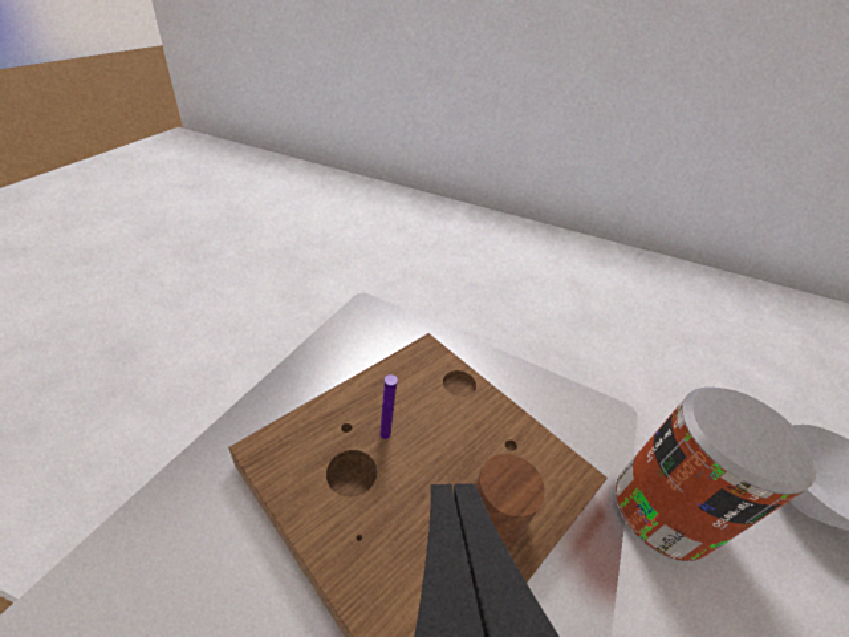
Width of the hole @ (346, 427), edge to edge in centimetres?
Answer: 0.8 cm
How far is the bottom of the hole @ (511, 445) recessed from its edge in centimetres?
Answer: 0.6 cm
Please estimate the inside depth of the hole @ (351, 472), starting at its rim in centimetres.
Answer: 2.2 cm
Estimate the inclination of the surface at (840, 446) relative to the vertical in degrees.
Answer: 23 degrees
